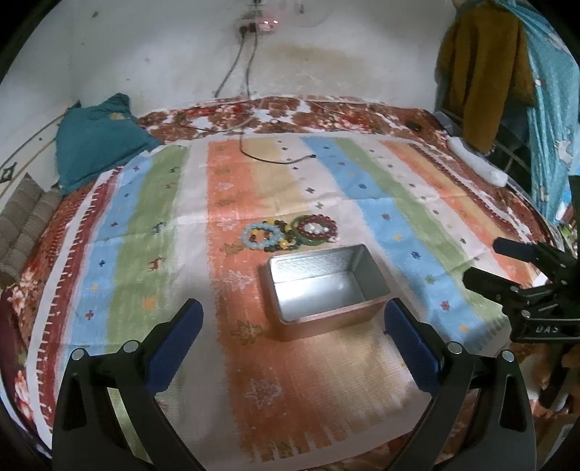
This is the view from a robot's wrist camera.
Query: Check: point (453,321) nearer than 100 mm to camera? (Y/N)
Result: N
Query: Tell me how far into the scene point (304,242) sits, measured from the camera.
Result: About 39.8 cm
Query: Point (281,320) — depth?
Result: About 22.8 cm
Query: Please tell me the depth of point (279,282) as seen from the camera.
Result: About 32.4 cm
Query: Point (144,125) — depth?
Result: About 70.6 cm
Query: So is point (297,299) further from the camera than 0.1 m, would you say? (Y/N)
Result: Y
